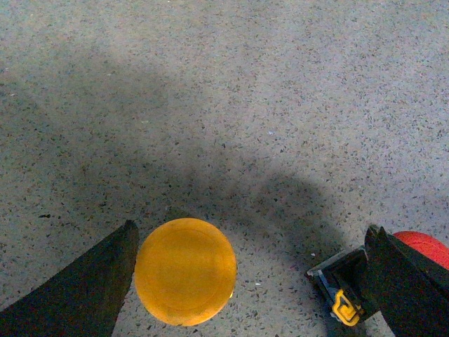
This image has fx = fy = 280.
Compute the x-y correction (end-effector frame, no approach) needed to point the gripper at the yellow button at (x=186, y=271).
Left: 2.3 cm / down: 1.3 cm
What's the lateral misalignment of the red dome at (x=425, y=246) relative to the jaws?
Right: 7.6 cm
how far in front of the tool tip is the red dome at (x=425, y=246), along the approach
Approx. 0.8 cm
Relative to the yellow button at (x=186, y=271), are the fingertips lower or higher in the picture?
Higher
